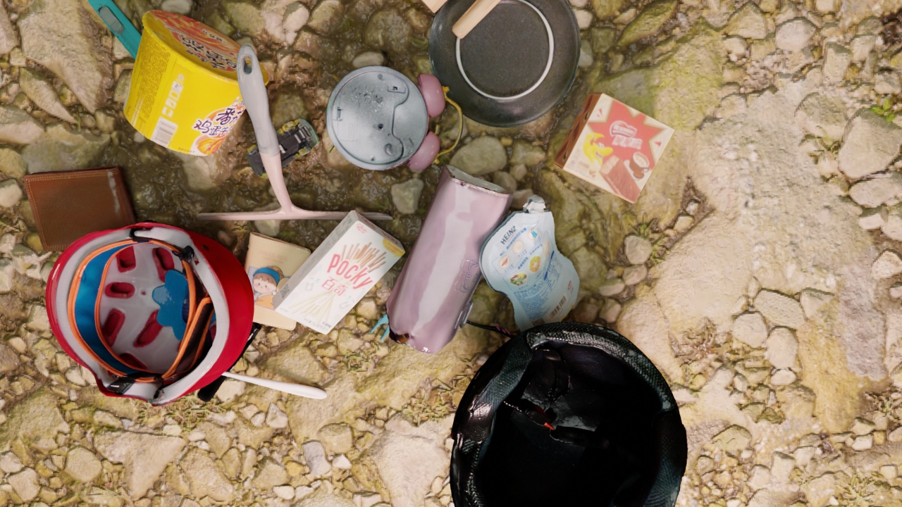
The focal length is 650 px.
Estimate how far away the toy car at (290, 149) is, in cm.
77.9
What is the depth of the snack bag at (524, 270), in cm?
74.9
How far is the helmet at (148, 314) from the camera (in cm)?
78.0
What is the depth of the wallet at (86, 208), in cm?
80.9
